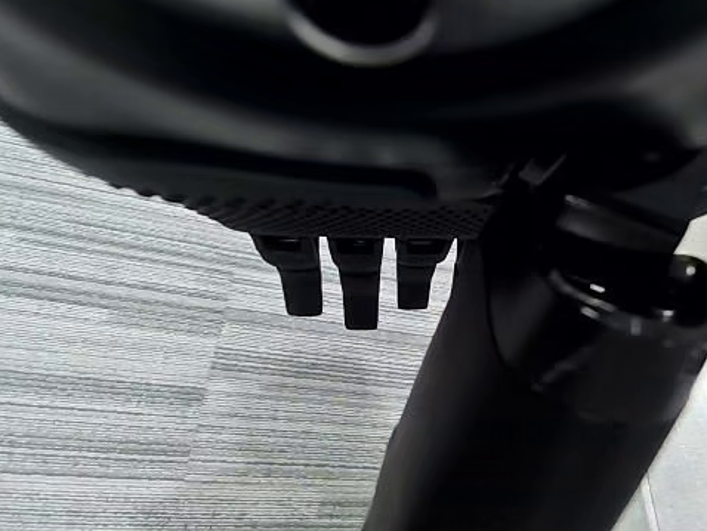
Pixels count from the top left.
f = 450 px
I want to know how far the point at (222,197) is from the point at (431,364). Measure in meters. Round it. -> 0.04 meters
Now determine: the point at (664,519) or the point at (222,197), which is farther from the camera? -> the point at (664,519)
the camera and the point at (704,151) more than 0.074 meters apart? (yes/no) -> no
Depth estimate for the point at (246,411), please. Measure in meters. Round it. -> 0.55 meters
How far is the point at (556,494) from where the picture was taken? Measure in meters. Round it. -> 0.06 meters
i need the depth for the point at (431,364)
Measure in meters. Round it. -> 0.08 meters
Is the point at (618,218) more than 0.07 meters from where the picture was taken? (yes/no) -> no
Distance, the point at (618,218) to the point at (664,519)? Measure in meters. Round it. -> 0.39 meters
